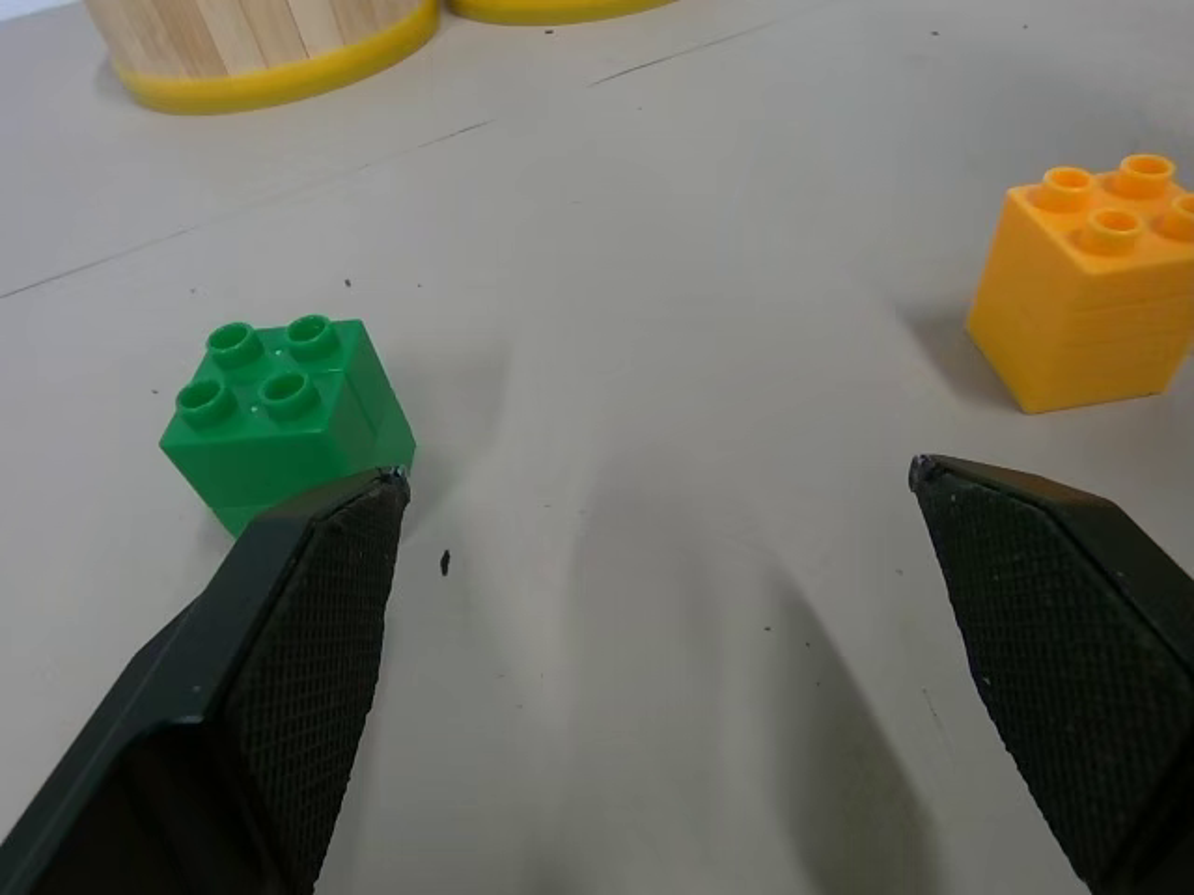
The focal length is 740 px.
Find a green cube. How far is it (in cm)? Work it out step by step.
Position in the image: (284, 416)
Edge pixels: (168, 456), (382, 369)
Size in pixels = √((382 − 168)² + (456 − 369)²) = 231 px
Physical size ≈ 4.2 cm
Depth = focal length × physical size ÷ size in pixels = 740 × 4.2 ÷ 231 = 13.5 cm
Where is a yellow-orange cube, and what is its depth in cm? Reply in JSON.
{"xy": [1092, 284], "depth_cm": 13.1}
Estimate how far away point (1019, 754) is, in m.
0.077
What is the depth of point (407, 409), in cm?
17.9
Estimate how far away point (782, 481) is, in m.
0.148
